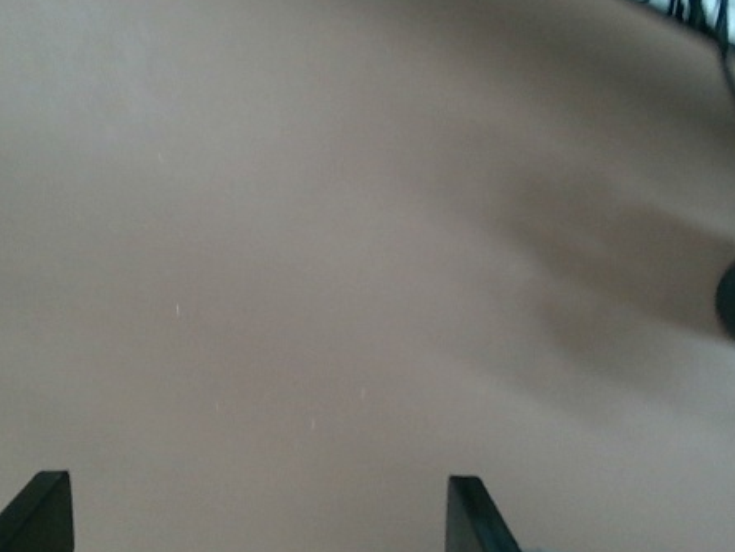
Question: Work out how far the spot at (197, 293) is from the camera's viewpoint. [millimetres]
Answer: 595mm

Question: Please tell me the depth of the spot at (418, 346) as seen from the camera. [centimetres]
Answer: 61.6cm

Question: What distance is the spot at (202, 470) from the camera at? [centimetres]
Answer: 60.4cm

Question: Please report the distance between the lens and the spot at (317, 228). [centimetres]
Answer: 60.2cm

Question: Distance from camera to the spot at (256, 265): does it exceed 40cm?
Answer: yes

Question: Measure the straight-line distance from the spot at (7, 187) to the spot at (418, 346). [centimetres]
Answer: 41.9cm

